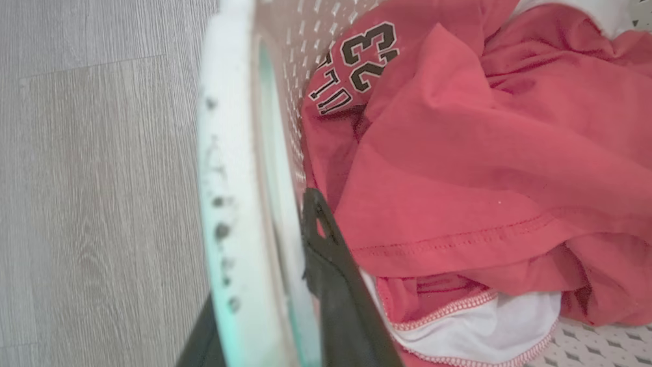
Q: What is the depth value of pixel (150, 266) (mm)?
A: 346 mm
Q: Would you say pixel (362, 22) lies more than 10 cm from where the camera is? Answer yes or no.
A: Yes
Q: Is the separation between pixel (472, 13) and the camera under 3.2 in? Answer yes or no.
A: No
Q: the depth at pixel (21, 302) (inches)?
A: 13.1 in
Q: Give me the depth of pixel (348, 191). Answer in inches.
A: 5.6 in
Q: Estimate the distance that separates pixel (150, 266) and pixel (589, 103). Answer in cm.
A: 39.6 cm
